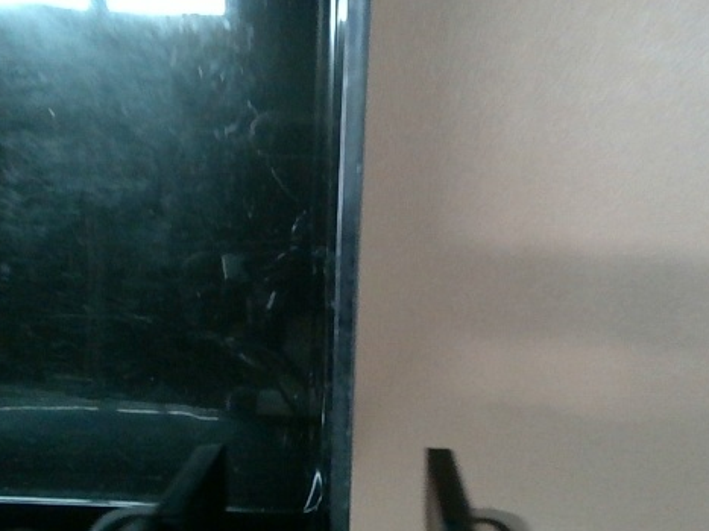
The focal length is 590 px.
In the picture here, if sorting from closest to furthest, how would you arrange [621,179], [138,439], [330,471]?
1. [330,471]
2. [621,179]
3. [138,439]

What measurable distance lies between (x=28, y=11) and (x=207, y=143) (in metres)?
0.07

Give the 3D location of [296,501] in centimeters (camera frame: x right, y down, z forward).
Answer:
(-2.2, 9.2, 22.8)

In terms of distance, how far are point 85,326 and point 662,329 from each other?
0.21 m

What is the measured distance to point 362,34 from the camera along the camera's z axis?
15.6cm

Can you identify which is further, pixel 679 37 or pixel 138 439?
pixel 138 439

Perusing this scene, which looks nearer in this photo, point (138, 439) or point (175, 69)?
point (175, 69)

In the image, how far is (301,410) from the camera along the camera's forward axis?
221 mm

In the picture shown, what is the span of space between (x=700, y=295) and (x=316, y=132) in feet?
0.49

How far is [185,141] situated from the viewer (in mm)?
200

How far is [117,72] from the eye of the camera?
0.20 meters

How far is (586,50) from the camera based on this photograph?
194 millimetres

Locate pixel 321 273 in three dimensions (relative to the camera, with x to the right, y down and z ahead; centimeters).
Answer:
(-1.2, 0.3, 21.0)

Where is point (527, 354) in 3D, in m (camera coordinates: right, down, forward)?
(0.064, 0.033, 0.216)

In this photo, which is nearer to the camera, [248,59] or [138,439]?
[248,59]

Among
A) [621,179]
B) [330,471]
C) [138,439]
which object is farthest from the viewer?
[138,439]

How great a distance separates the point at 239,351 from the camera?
21.6 centimetres

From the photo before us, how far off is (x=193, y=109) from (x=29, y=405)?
12.7 centimetres

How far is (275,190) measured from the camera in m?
0.20

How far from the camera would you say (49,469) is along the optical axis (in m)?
0.23

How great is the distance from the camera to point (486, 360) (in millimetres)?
217

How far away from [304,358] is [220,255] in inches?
1.89

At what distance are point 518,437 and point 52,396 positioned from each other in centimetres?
17.6
